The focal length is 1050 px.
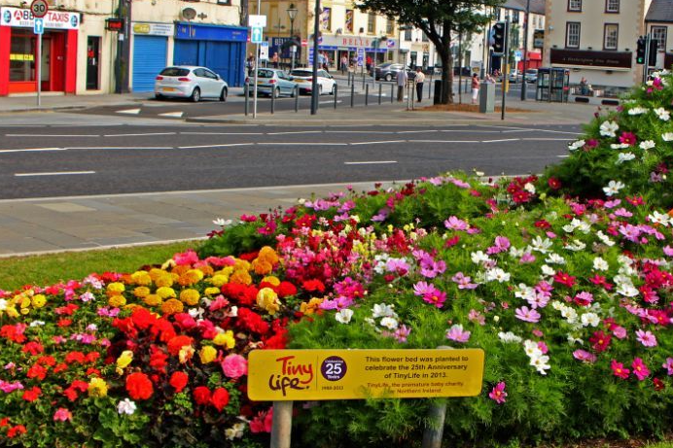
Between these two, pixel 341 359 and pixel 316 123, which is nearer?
pixel 341 359

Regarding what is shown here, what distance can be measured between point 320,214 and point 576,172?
179 centimetres

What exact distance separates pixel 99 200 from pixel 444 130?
21553 mm

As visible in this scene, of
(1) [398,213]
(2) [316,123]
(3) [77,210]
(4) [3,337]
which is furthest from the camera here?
(2) [316,123]

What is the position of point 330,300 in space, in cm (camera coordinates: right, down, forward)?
(-3, 38, 517)

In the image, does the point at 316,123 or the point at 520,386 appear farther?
the point at 316,123

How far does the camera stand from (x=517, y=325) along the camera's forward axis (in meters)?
4.97

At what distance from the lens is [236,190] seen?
14.6 meters

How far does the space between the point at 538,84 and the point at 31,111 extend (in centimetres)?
4093

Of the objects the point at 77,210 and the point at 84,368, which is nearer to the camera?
the point at 84,368

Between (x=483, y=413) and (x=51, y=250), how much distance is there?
6.00 metres

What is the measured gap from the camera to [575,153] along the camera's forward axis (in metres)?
7.08

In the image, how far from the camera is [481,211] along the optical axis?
693 centimetres

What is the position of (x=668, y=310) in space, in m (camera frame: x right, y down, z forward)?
(1.70, 0.44, 5.26)

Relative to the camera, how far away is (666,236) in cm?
578

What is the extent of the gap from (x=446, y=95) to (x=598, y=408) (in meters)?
44.1

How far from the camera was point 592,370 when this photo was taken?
4.86 meters

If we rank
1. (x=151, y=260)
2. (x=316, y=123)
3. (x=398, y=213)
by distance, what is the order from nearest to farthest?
(x=398, y=213) → (x=151, y=260) → (x=316, y=123)

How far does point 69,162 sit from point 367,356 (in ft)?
46.3

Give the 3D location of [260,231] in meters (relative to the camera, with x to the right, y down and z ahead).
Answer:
(-0.51, 0.05, 7.12)

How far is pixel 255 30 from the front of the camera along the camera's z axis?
116 ft

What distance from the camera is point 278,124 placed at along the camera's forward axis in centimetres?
3163

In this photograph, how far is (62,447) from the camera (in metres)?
4.52
